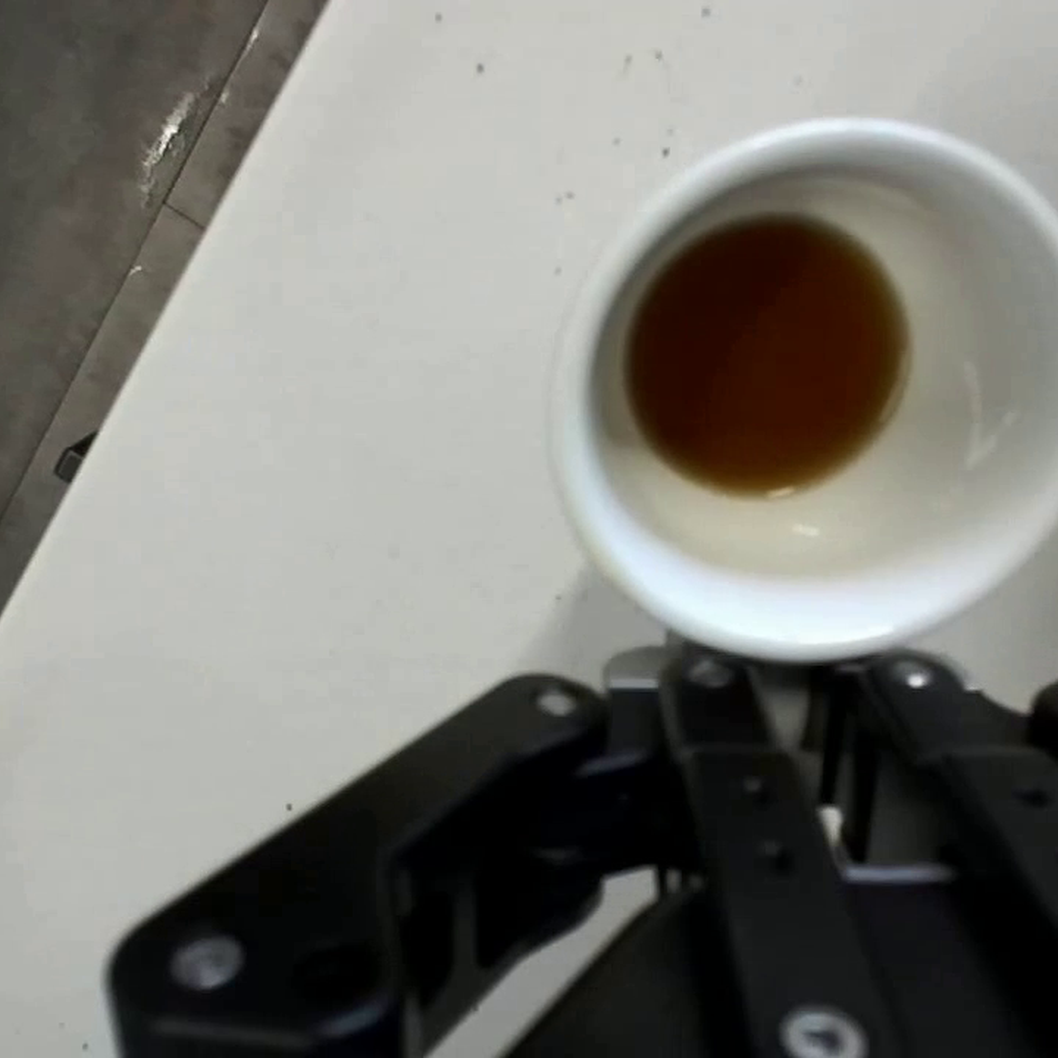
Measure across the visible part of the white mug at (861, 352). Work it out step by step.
Actual size: about 6.5 cm
Opposite edges: (639, 605), (1017, 176)
Size in pixels = sqrt((1017 - 639)^2 + (605 - 176)^2) = 572 px
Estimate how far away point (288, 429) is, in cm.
22.0
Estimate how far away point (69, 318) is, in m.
1.060
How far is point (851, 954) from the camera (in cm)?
7.8
